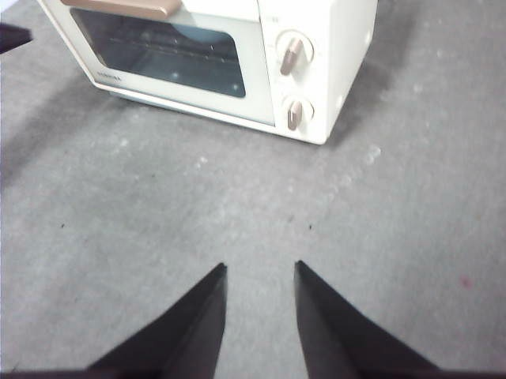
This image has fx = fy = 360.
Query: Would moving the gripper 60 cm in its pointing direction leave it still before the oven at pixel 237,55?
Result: no
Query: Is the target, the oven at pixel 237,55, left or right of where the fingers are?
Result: left
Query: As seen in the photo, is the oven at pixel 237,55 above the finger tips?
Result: yes
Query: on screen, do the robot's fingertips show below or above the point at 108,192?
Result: below
